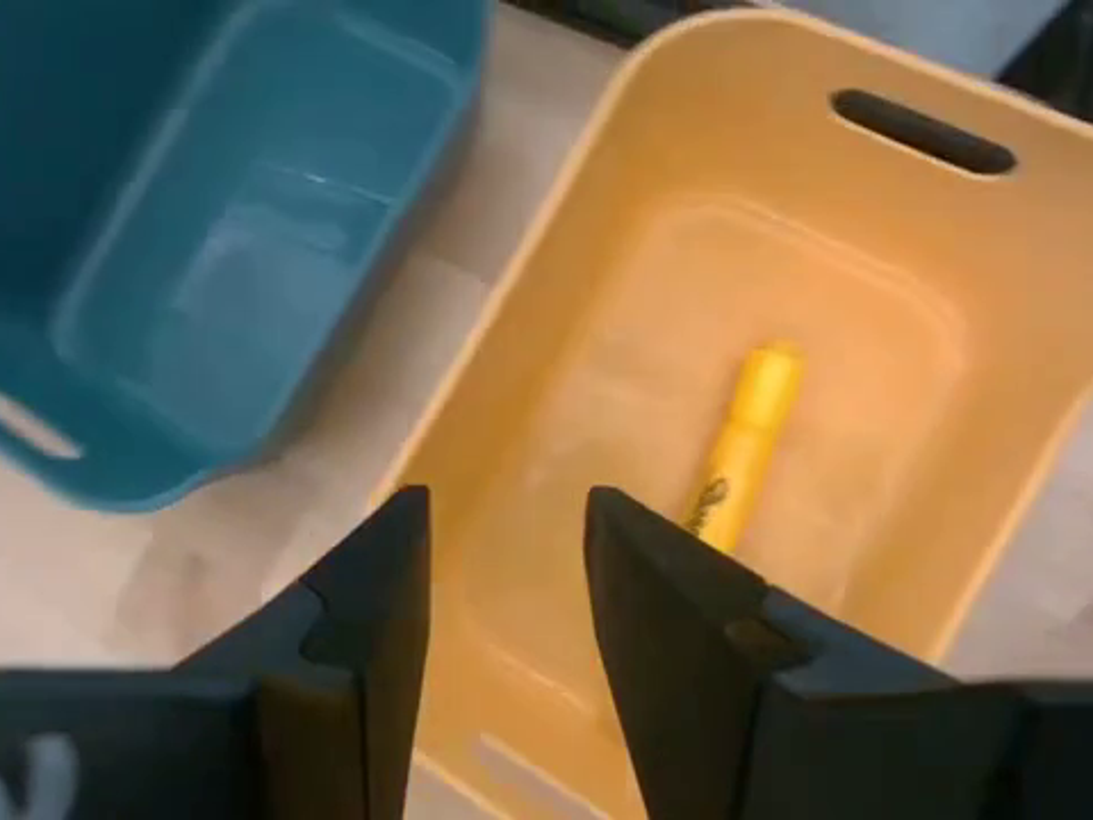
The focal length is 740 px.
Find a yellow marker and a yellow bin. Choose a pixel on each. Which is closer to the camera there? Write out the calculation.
Yellow marker: at (725, 497), depth ≈ 22.6 cm
Yellow bin: at (754, 219), depth ≈ 24.8 cm
Compare the depths: 22.6 < 24.8
Closer: yellow marker
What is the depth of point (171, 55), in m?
0.285
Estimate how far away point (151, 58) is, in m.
0.278
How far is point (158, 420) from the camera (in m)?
0.278
